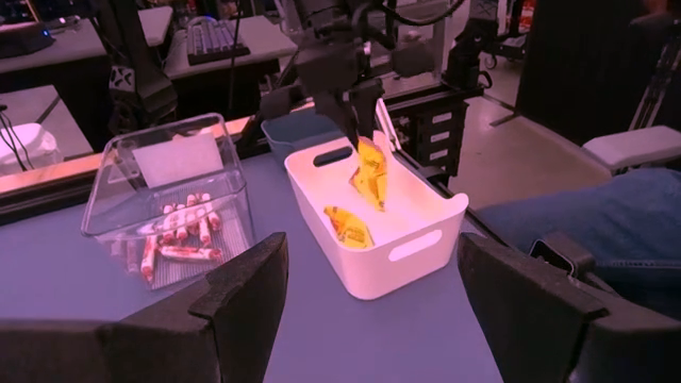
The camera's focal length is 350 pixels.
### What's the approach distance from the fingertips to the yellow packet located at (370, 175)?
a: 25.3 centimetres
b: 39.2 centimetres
a

